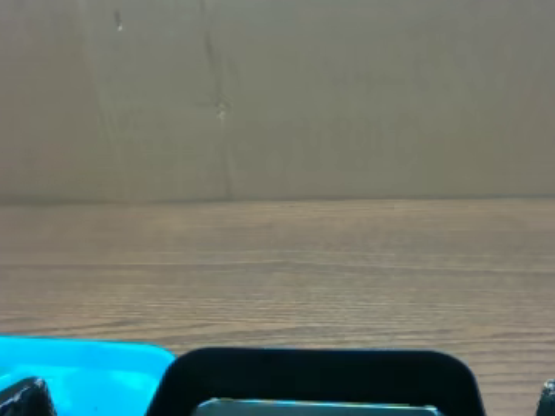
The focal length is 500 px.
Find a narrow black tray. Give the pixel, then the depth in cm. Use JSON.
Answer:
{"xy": [326, 371], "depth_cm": 31.5}

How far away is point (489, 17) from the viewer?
1.668 ft

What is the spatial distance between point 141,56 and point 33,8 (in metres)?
0.132

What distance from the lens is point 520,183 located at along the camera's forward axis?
57.8 centimetres

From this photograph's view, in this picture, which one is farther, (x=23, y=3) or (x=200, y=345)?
(x=23, y=3)

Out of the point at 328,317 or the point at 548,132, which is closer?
the point at 328,317

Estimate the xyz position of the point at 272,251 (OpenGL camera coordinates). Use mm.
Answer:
(-4, -45, -521)

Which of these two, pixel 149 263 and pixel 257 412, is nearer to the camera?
pixel 257 412

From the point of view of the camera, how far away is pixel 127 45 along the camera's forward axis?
22.92 inches

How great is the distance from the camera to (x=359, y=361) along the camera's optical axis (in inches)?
12.19

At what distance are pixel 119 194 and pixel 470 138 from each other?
0.445 m

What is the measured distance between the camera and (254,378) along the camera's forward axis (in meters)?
0.324

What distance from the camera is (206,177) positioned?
0.639m

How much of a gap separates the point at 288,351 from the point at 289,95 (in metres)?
0.341

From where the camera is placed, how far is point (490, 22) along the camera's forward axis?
50.9cm

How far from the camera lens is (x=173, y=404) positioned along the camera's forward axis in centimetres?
30.8

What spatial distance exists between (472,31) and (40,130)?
0.527 meters

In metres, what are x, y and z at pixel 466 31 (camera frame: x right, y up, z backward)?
(0.196, 0.182, -0.517)
